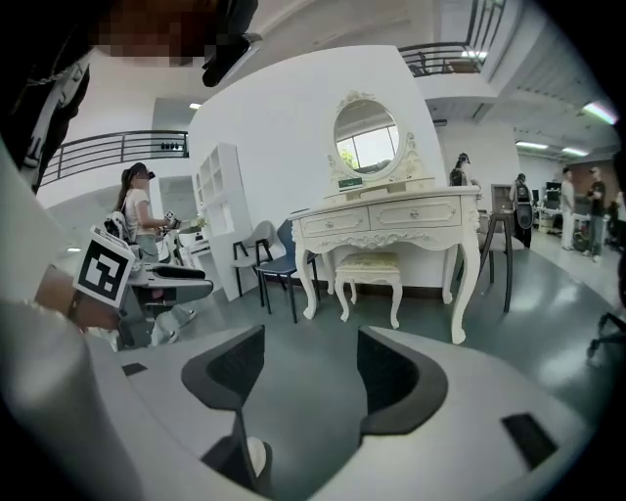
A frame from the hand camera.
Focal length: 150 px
<question>Who's closer to the camera, pixel (234, 238) or pixel (343, 161)?
(1) pixel (234, 238)
(2) pixel (343, 161)</question>
<answer>2</answer>
<question>Who's closer to the camera, pixel (271, 260) or pixel (442, 305)?
(1) pixel (271, 260)
(2) pixel (442, 305)</question>
<answer>2</answer>
<question>Who's closer to the camera, pixel (238, 291) or pixel (284, 181)?
(1) pixel (238, 291)
(2) pixel (284, 181)</question>
<answer>2</answer>
<question>How far away from the viewer does pixel (360, 256) sit?
(1) 87 centimetres
(2) 163 centimetres</question>
<answer>1</answer>
<question>If you measured straight from pixel (284, 181) to pixel (442, 305) with a ruler, what would you get?
(1) 316 centimetres
(2) 159 centimetres
(3) 1242 centimetres
(4) 626 centimetres</question>
<answer>2</answer>
